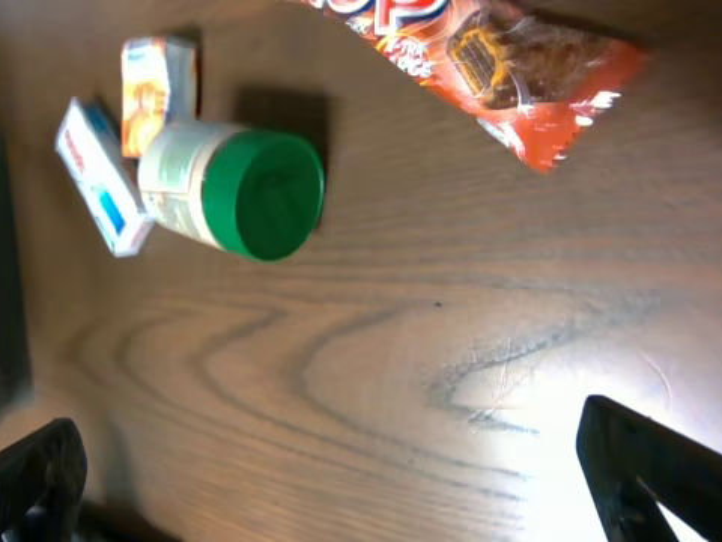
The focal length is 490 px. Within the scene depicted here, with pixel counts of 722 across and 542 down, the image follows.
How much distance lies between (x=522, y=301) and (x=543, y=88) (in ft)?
0.288

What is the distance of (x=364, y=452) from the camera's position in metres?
0.274

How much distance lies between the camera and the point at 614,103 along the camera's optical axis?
0.190 metres

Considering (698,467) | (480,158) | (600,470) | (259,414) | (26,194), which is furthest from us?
(26,194)

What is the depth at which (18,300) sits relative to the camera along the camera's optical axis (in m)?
0.513

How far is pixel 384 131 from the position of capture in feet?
0.806

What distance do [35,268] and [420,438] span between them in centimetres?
46.1

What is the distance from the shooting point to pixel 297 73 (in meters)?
0.273

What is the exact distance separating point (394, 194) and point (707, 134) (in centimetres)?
12.4

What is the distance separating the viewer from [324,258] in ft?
0.904

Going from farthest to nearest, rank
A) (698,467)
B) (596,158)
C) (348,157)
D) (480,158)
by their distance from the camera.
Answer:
(348,157) > (480,158) > (596,158) > (698,467)

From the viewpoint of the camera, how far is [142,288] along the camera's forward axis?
384mm

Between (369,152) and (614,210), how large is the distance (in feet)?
0.378

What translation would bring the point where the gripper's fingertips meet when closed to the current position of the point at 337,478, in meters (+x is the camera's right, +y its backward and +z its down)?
(-0.006, -0.193, 0.087)

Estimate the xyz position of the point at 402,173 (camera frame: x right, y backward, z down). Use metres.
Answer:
(0.020, -0.243, -0.048)

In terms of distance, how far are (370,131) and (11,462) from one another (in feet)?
0.704

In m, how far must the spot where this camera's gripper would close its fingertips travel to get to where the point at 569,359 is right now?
0.148

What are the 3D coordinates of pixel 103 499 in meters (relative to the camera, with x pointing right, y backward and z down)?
(-0.257, -0.463, 0.227)

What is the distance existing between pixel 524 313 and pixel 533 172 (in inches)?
2.36

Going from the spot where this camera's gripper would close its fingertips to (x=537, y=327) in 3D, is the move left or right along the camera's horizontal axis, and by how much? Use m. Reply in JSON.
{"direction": "right", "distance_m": 0.083}

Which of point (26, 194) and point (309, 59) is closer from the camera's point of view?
point (309, 59)

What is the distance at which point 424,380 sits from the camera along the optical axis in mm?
248

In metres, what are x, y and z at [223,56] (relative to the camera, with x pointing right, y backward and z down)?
(-0.088, -0.304, -0.137)

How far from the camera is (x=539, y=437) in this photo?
0.720 feet

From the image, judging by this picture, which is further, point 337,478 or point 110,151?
point 110,151

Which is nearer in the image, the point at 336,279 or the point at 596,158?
the point at 596,158

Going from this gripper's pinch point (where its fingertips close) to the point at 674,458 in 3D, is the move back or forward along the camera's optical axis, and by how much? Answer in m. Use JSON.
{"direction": "back", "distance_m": 0.021}
